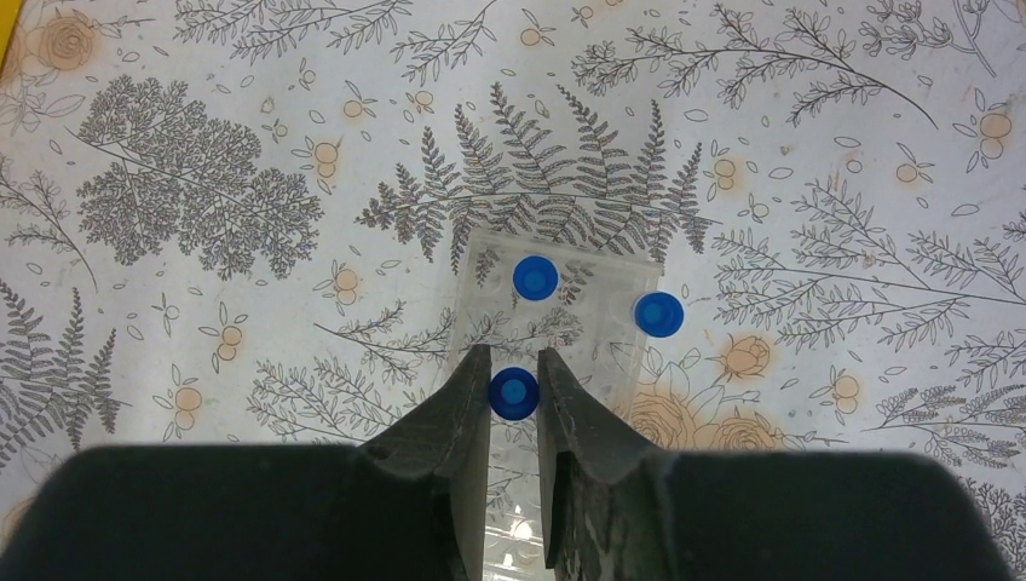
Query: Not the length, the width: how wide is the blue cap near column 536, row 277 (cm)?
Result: Best guess: 1.3 centimetres.
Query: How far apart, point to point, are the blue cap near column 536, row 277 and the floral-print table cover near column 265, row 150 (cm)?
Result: Roughly 16.5 centimetres.
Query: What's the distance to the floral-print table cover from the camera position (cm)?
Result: Estimated at 24.4 centimetres.
